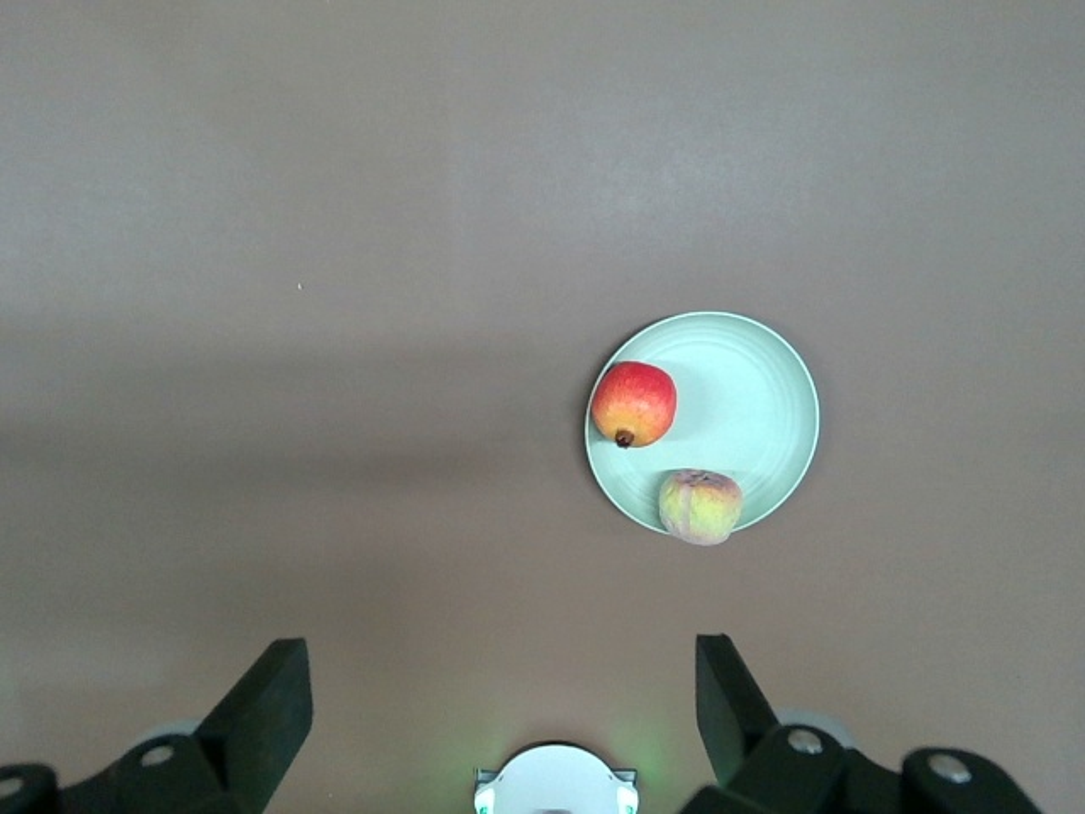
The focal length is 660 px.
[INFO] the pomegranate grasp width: 7.5 cm.
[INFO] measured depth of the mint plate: 63.5 cm.
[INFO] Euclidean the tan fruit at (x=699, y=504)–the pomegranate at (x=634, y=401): 11.9 cm.
